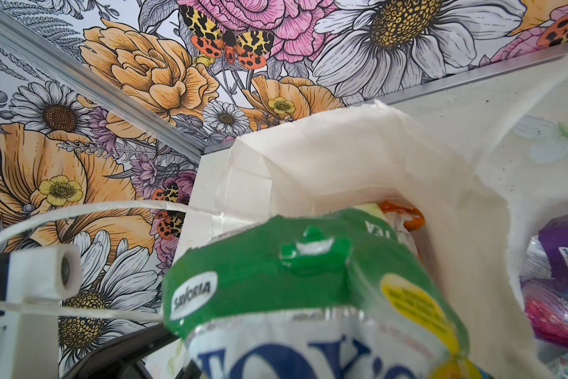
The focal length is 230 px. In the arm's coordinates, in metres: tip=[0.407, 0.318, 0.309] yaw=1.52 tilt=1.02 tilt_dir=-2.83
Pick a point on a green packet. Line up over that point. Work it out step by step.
Green packet: at (334, 318)
Spot straight below the gripper: (399, 308)
Gap right in the picture ≈ 0.031 m (measured parallel to the ground, though from here the point appears left of the landing spot)
Gap up in the picture ≈ 0.002 m
Picture right, in the arm's axes = (cos(yaw), sin(yaw)) = (cos(1.52), sin(1.52)) = (0.051, 0.999)
Picture up, in the arm's axes = (-sin(yaw), cos(yaw)) = (-0.999, 0.051)
Move = gap right × picture right + gap up × picture up = 0.031 × (0.051, 0.999) + 0.002 × (-0.999, 0.051) = (0.000, 0.031) m
Target = tip + move = (0.407, 0.318) + (0.000, 0.031) = (0.407, 0.349) m
Length of the move = √(0.000² + 0.031²) = 0.031 m
Lined up before moving (within 0.02 m)? 0.031 ≥ 0.02, so no
